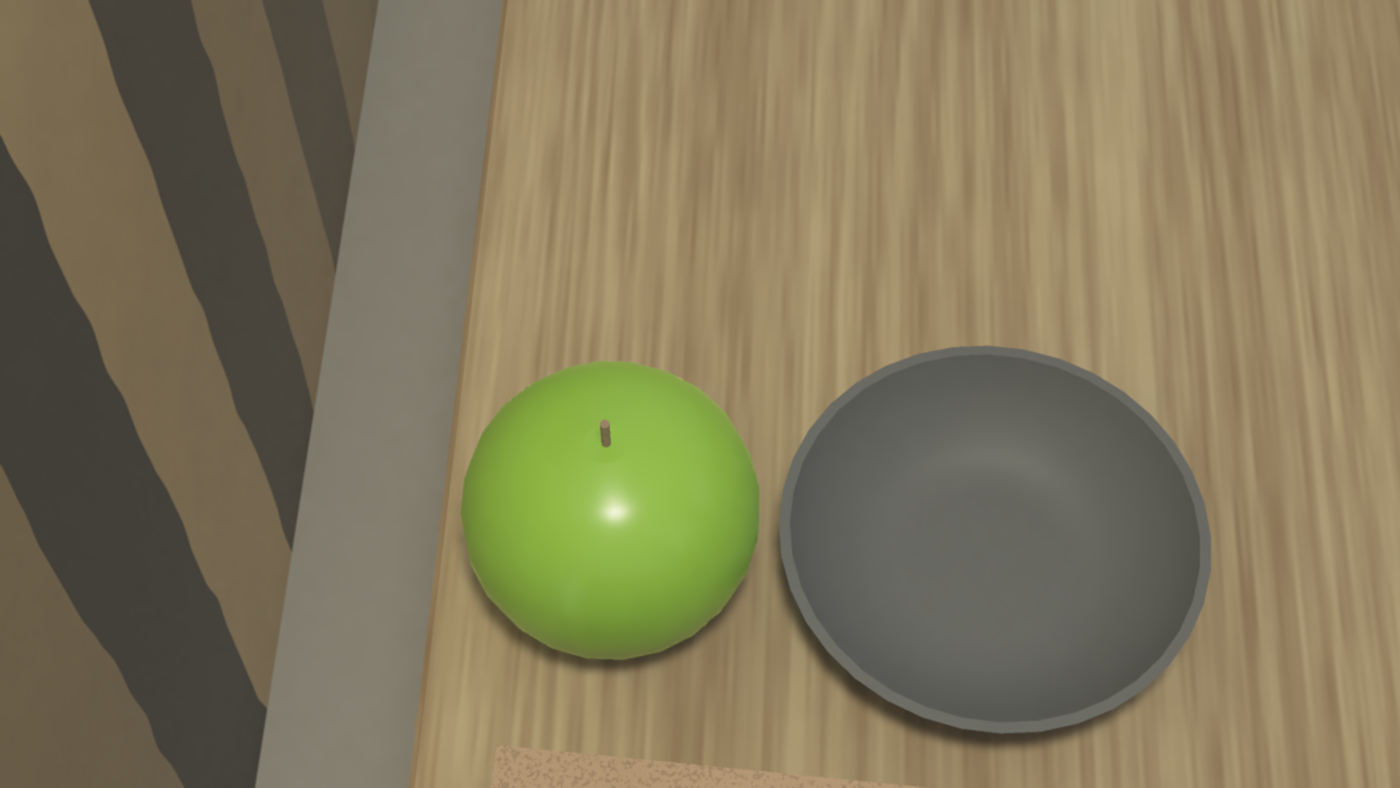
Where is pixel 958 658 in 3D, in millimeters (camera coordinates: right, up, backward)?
(72, -73, -600)

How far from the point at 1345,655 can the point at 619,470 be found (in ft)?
0.706

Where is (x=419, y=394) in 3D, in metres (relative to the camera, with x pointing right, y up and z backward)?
(-0.188, 0.000, -1.446)

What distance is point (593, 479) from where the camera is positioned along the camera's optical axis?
1.804ft

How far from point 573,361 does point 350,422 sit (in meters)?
0.807

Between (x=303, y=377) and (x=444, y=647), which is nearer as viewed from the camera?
(x=444, y=647)

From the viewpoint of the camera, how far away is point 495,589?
1.863 ft

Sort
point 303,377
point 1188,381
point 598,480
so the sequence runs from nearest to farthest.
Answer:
point 598,480 < point 1188,381 < point 303,377

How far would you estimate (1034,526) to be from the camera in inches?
24.44

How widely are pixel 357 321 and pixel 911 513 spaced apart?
90.6 centimetres

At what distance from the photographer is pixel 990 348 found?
2.039 ft

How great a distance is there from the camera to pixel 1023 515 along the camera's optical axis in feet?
2.043

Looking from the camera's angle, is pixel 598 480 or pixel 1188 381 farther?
pixel 1188 381

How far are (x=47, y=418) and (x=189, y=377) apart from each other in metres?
0.224

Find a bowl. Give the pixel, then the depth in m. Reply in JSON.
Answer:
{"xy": [995, 539], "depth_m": 0.619}

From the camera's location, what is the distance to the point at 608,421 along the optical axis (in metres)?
0.545

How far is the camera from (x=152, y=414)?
104.9 centimetres

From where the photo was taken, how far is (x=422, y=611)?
1367mm
